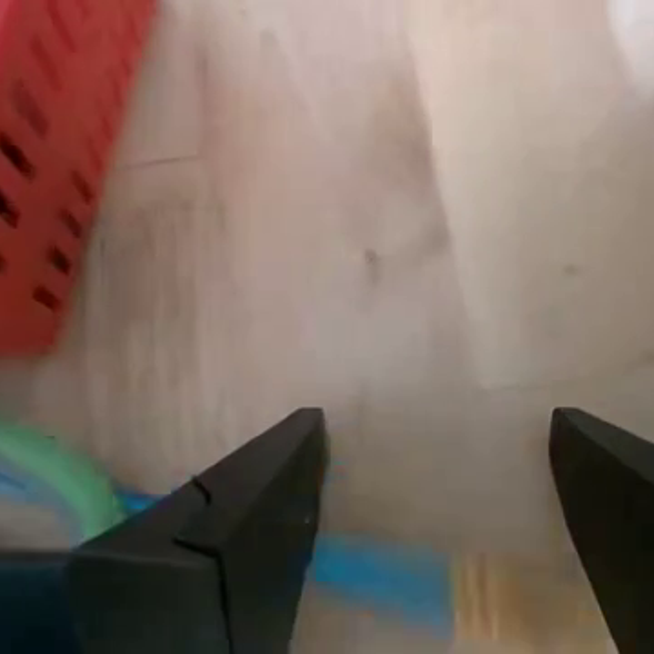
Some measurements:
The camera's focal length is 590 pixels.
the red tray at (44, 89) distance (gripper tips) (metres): 0.083
